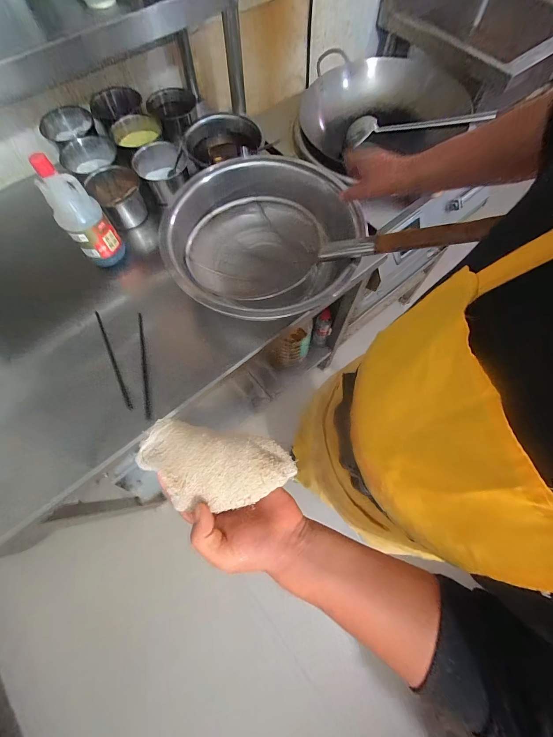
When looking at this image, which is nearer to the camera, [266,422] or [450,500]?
[450,500]

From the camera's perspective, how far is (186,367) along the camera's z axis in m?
0.817

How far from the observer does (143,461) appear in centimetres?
29.8

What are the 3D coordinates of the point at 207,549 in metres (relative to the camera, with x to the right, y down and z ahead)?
(-0.060, 0.158, 0.257)

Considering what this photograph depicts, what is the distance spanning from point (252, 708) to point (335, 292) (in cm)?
160.9

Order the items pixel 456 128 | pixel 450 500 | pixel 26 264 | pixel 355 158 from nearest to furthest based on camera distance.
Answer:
pixel 450 500 → pixel 355 158 → pixel 456 128 → pixel 26 264

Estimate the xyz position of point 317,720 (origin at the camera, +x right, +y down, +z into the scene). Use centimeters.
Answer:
(15.0, 130.1, 108.3)

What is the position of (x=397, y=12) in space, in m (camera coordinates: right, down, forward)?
(0.441, -1.298, 1.069)

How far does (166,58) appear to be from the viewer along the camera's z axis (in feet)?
2.449

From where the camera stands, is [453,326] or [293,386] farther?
[293,386]

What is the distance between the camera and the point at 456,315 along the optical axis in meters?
0.220

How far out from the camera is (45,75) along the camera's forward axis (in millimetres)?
498

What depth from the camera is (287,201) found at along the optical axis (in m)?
0.643

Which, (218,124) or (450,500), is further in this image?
(218,124)

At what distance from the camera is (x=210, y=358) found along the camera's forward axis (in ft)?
2.760

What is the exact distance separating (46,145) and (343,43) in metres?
1.099

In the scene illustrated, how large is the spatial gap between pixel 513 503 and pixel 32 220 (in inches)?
46.66

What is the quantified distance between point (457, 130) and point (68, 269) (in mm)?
1226

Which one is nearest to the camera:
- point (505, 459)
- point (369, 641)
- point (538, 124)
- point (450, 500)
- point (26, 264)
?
point (505, 459)

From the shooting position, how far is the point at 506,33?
1285 mm

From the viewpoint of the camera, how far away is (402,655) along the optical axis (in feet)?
0.803

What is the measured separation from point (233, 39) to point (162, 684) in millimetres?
2147

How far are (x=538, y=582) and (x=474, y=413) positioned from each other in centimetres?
9.9
